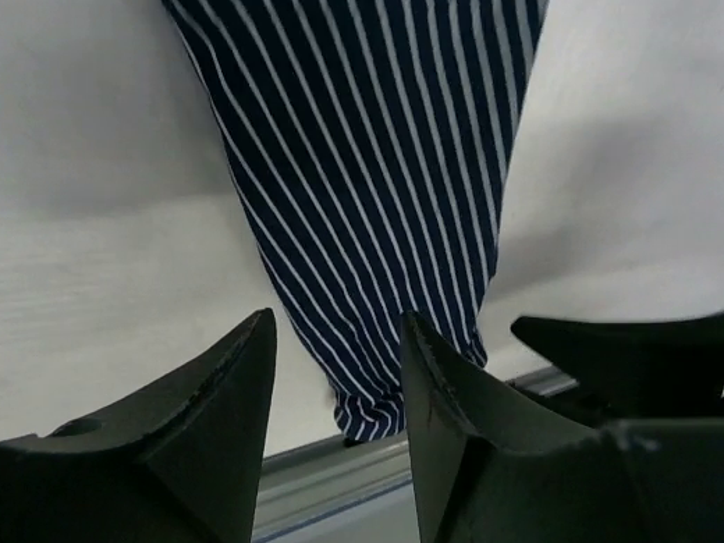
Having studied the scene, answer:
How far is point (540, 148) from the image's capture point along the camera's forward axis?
0.241m

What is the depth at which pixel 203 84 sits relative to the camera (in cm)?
14.7

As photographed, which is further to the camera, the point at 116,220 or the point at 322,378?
the point at 322,378

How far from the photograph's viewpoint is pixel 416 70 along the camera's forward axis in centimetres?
17.6

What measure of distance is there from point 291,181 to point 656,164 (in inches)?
8.85

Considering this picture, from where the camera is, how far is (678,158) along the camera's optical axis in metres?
0.309

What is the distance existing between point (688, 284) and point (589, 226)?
0.214 m

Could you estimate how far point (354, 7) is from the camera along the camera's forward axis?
0.152 m

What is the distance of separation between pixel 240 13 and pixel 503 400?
114 millimetres

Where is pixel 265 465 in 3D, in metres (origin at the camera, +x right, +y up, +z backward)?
(-0.054, -0.109, -0.310)

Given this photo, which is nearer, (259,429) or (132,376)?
(259,429)

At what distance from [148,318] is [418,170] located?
0.111 m

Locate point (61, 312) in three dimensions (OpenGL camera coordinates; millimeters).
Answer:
(-96, -13, -174)

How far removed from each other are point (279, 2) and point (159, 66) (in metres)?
0.035

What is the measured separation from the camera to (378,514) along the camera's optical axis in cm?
44.6

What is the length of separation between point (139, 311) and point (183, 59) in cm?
9.0

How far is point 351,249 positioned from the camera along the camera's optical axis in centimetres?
21.5

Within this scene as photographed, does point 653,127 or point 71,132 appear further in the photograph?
point 653,127

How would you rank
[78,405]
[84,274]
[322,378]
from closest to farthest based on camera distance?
1. [84,274]
2. [78,405]
3. [322,378]

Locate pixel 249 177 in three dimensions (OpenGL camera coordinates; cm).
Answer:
(-3.5, 3.0, -17.2)

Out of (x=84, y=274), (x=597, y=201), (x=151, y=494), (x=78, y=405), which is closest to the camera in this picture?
(x=151, y=494)

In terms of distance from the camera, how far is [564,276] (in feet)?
1.094

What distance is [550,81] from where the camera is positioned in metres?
0.216
